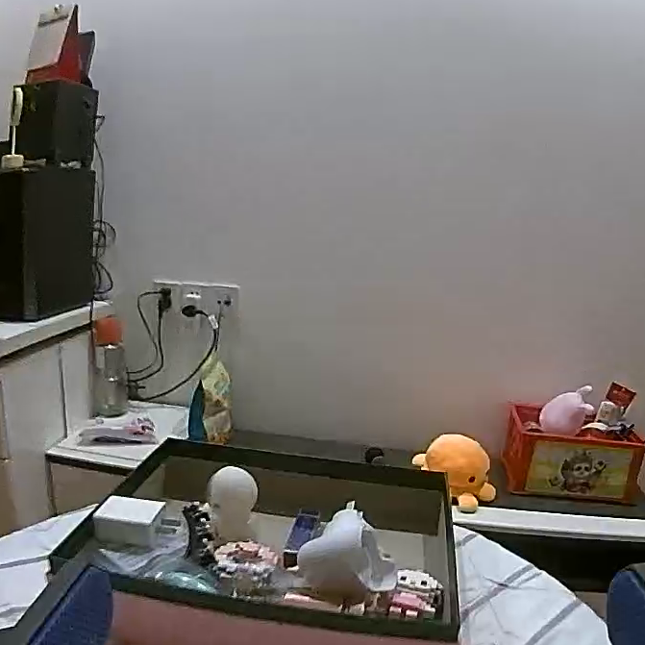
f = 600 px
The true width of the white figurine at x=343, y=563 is 5.5 cm.
